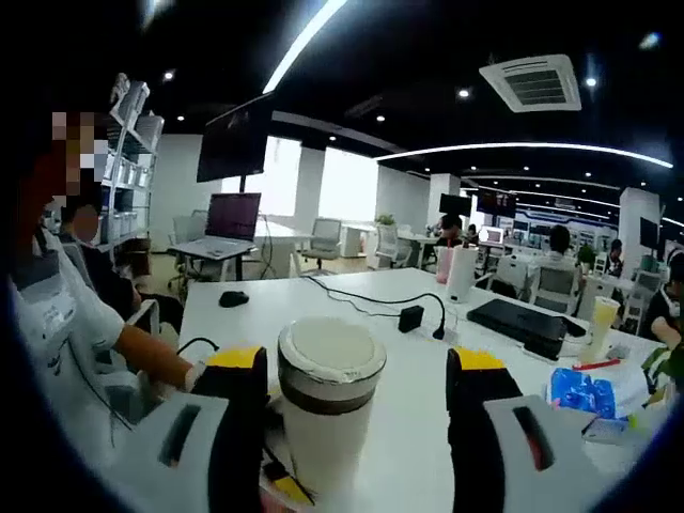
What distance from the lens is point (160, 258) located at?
305.2 cm

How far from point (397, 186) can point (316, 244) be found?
140.19 inches

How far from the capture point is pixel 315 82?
257.2 cm

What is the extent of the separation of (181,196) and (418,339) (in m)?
4.686

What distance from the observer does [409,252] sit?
361.7cm

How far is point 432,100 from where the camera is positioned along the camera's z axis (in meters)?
2.649

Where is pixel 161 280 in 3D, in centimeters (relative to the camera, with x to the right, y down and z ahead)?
(-259.0, 42.7, 220.1)

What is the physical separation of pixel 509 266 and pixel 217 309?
2704 millimetres

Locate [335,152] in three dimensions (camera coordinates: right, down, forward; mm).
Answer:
(-452, -2340, 5105)

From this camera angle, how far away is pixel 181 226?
189.1 centimetres

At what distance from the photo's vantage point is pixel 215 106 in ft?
8.924

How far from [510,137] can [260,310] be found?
4344 mm

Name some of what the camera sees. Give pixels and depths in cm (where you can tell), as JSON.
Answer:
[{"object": "cup lid", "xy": [331, 363], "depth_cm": 9.7}, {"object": "blue packet", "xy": [583, 390]}, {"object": "black cable", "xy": [363, 299]}]

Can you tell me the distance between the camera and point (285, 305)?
25.84 inches

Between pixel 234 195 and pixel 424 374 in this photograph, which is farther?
pixel 234 195

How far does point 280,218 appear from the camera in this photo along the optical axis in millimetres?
4558

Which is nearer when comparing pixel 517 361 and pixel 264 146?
pixel 517 361

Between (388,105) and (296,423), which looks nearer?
(296,423)
